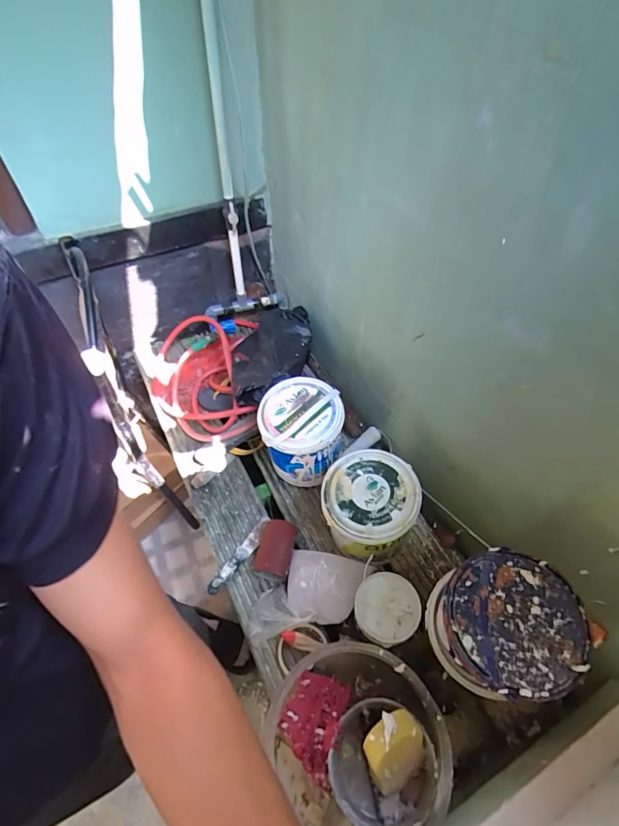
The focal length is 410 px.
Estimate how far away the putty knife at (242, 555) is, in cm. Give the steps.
Opposite edges: (269, 520), (208, 593)
Real size across the line of sight ~ 20.5 cm
Size in pixels = sqrt((269 - 208)**2 + (593 - 520)**2) = 95 px
Depth = focal length * real size / size in pixels = 410 * 20.5 / 95 = 88.5 cm
